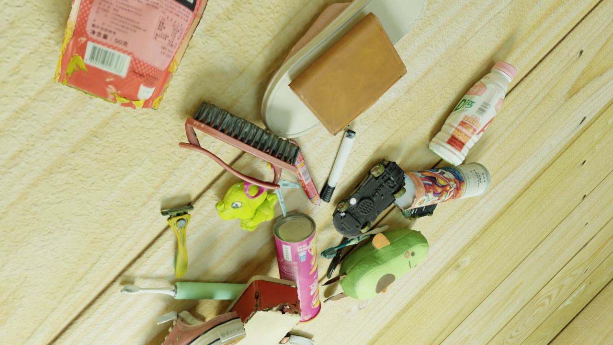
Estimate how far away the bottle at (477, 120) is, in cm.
79.6
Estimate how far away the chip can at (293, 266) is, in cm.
75.5
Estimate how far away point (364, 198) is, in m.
0.75
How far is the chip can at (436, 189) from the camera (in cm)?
85.3
